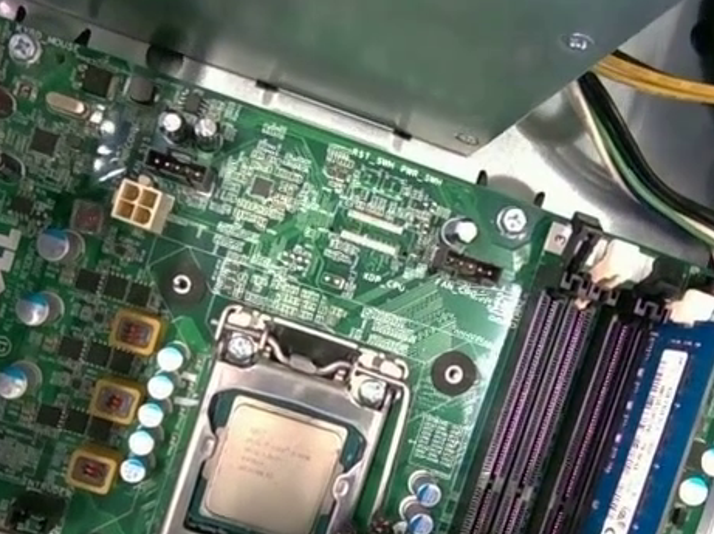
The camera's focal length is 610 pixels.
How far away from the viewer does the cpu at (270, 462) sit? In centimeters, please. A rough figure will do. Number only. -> 15
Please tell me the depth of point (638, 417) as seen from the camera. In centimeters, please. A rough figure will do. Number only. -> 15
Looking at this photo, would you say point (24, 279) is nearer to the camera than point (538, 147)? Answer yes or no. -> yes
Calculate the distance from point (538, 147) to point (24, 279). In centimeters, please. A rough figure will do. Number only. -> 14
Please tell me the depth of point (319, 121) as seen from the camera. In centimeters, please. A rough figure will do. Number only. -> 17
